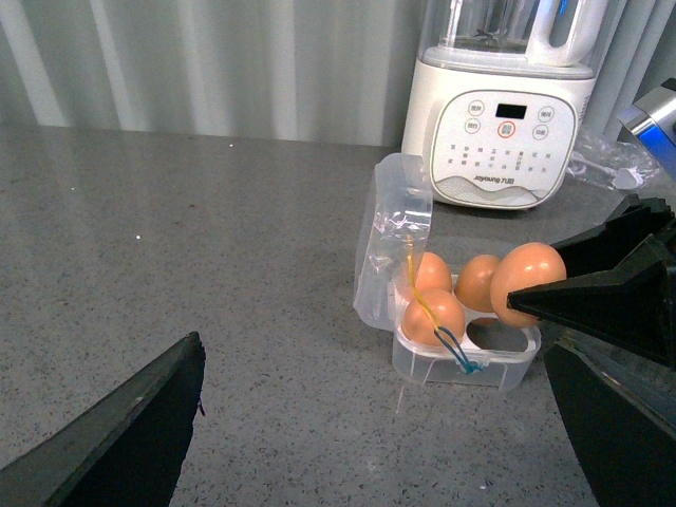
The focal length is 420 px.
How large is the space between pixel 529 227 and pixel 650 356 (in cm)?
32.6

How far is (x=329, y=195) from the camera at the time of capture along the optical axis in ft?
1.857

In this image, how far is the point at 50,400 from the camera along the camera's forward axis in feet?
0.889

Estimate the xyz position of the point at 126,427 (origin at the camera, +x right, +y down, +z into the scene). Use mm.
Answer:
(-35, 28, 69)

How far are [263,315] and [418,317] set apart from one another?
13.9cm

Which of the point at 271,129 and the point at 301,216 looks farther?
the point at 271,129

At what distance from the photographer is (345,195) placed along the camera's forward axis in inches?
22.38

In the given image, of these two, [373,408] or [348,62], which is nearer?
[373,408]

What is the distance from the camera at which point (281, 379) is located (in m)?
0.294

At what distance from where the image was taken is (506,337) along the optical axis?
297 mm

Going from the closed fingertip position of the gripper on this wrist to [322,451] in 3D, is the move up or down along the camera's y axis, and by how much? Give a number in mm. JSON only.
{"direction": "down", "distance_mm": 93}

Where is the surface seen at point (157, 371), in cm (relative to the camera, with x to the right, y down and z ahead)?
(-3.6, 2.2, 8.3)

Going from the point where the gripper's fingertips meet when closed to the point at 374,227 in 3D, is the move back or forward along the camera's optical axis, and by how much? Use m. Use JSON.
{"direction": "forward", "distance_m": 0.138}

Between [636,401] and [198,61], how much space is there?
0.770m

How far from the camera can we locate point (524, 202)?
50.8cm

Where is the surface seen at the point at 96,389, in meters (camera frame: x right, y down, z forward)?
(-0.161, 0.086, 0.279)

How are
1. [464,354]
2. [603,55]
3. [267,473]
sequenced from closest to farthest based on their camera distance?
[267,473], [464,354], [603,55]

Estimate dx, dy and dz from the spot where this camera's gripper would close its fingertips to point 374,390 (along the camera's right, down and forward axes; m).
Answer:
(0.016, 0.068, 0.188)

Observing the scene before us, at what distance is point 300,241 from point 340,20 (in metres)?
0.411

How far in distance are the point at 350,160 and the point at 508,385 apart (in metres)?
0.487

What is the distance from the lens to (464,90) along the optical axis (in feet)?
1.499

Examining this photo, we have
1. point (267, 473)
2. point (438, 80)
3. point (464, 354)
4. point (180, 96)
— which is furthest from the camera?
point (180, 96)

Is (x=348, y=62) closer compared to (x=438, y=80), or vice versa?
(x=438, y=80)

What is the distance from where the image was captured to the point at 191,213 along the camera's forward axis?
500 mm

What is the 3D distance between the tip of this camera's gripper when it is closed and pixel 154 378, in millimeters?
49

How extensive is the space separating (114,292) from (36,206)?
9.00 inches

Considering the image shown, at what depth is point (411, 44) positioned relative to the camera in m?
0.671
